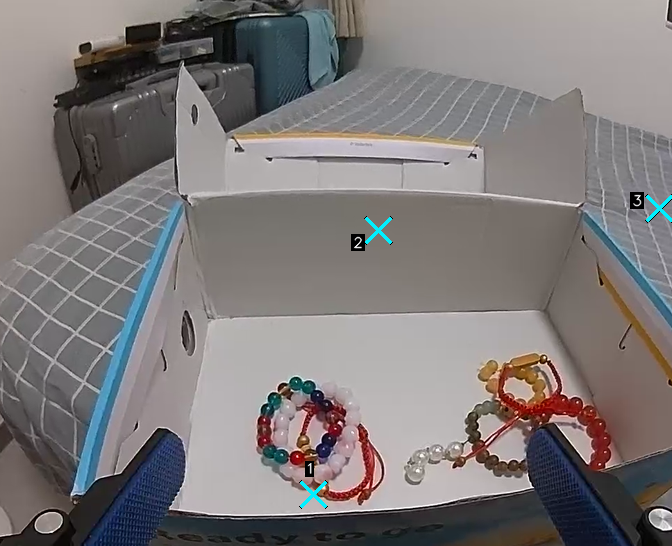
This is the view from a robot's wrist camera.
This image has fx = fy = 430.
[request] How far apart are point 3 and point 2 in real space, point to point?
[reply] 749 millimetres
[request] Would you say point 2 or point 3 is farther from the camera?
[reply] Point 3
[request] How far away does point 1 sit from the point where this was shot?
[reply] 242 millimetres
